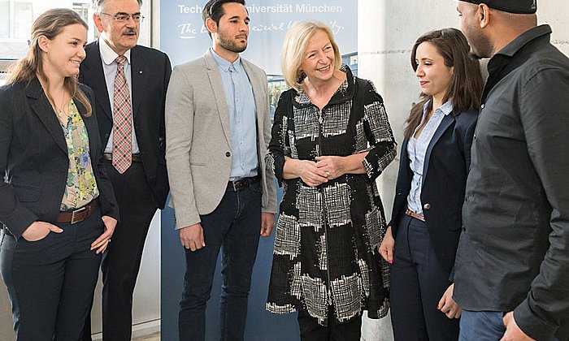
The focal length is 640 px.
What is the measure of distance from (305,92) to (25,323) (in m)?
1.43

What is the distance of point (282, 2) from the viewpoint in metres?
3.45

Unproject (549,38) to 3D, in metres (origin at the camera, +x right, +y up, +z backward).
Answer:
(0.65, 0.33, -1.57)

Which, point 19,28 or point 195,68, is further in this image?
point 19,28

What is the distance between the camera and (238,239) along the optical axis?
3043mm

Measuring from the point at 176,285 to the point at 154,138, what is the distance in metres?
0.95

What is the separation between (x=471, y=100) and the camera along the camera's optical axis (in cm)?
217

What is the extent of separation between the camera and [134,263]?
120 inches

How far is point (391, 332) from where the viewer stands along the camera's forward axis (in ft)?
10.5

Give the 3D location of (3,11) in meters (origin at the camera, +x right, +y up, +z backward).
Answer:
(-1.64, 0.93, -3.71)

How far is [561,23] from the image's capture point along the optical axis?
1.85m

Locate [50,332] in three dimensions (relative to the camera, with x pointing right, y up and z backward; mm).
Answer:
(-896, -622, -2438)

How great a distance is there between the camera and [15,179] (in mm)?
2371

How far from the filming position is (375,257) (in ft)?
8.64

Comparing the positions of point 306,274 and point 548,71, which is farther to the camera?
point 306,274

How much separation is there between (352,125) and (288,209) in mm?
443

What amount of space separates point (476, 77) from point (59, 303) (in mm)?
1793

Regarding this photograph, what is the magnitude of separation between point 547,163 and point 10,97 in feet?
6.17

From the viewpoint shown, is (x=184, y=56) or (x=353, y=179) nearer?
(x=353, y=179)

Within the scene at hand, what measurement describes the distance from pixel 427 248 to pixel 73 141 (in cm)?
140

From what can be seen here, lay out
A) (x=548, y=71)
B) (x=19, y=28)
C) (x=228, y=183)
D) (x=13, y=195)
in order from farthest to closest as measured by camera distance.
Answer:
(x=19, y=28)
(x=228, y=183)
(x=13, y=195)
(x=548, y=71)

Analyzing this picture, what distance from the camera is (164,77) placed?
3057mm

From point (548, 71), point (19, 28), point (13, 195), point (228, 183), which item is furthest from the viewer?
point (19, 28)
